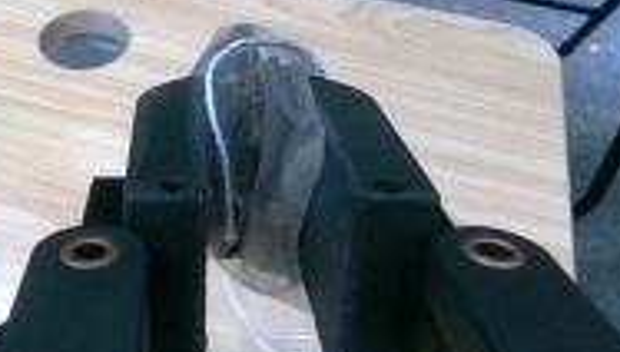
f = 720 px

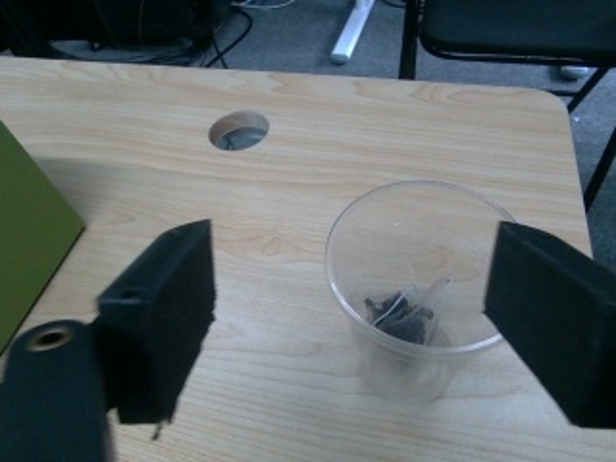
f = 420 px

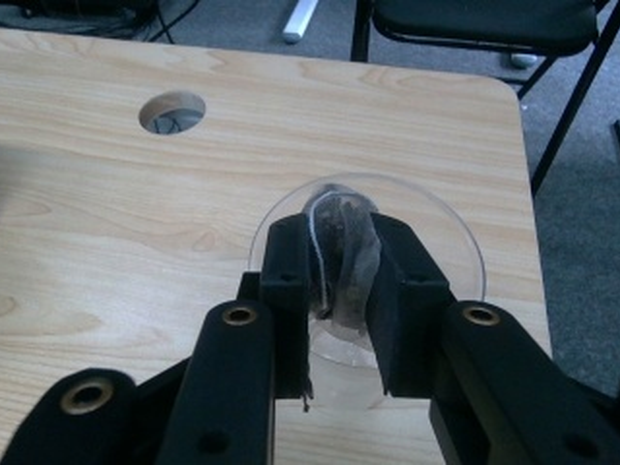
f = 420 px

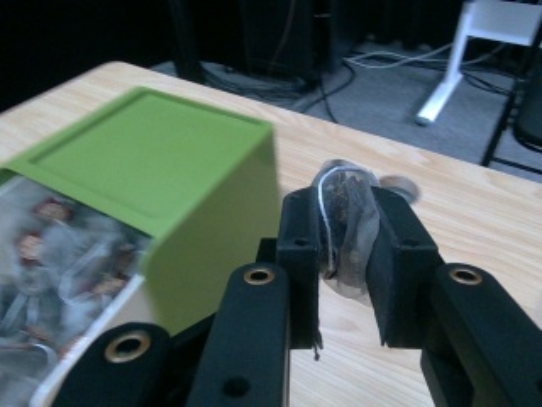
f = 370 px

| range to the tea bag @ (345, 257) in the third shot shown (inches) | 4.0 |
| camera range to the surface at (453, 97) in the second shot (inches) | 13.4 |
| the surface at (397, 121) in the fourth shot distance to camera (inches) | 59.6 |
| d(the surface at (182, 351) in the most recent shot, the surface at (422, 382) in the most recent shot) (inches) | 9.6 |
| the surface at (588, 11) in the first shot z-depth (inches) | 54.1 |
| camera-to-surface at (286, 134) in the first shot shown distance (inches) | 3.8 |
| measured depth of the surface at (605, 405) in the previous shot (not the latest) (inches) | 2.5 |
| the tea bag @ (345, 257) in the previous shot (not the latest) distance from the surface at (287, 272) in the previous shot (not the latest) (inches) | 1.0 |
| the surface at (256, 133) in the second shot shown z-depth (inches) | 14.1 |
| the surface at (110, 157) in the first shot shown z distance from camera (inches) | 12.9 |
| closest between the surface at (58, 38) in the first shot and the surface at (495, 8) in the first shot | surface at (58, 38) in the first shot |
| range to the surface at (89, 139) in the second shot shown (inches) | 14.0 |
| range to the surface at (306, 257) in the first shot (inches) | 3.8 |
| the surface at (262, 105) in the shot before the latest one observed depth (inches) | 12.3 |
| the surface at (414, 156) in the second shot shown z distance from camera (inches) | 11.9 |
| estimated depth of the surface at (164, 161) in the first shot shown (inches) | 3.2 |
